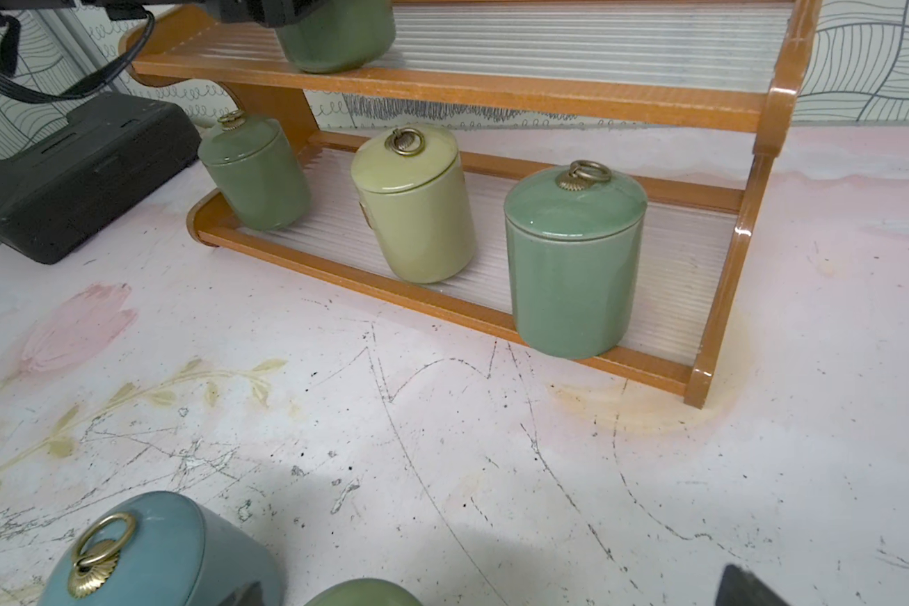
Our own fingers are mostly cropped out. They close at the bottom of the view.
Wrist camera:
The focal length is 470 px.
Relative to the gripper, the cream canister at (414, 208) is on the left.
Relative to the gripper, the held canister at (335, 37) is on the left.
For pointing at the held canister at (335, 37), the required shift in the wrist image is up.
